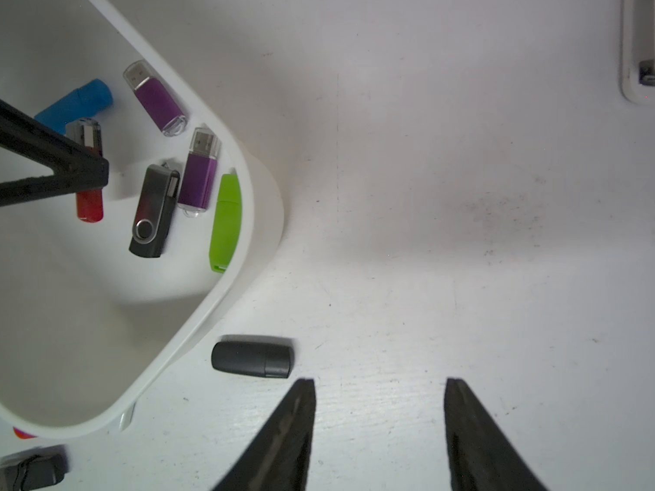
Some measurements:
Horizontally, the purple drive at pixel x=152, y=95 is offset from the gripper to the left.
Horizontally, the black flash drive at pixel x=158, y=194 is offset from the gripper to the left.
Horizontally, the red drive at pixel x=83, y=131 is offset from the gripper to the left.
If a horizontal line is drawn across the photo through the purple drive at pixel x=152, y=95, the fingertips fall below it.
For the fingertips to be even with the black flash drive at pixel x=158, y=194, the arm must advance 112 mm.
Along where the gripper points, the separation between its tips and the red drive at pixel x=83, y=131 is 119 mm.
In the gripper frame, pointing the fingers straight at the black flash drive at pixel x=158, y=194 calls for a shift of 136 mm to the left and 23 mm up.
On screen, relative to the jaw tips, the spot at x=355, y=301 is higher.
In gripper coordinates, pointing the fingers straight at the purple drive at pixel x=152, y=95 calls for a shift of 145 mm to the left and 76 mm up.
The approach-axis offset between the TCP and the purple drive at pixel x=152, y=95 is 144 mm.
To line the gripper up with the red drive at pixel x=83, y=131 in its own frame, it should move 176 mm to the left and 58 mm up.
